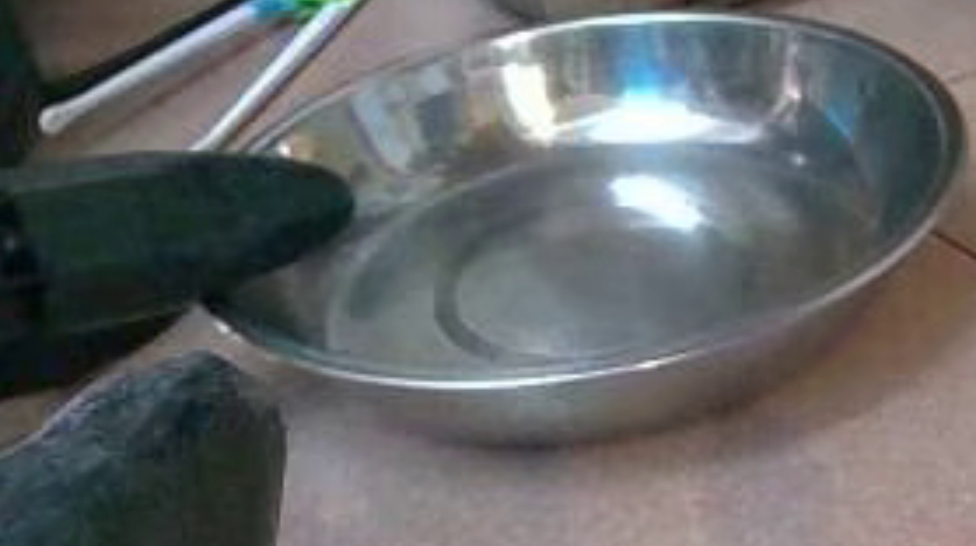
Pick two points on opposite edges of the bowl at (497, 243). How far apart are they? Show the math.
Physical span: about 15.0 cm
Endpoints: (246, 285), (963, 166)
Span in the image = sqrt((963 - 246)^2 + (285 - 166)^2) = 727 px
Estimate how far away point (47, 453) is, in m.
0.078
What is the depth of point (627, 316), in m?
0.303
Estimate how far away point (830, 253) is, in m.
0.300
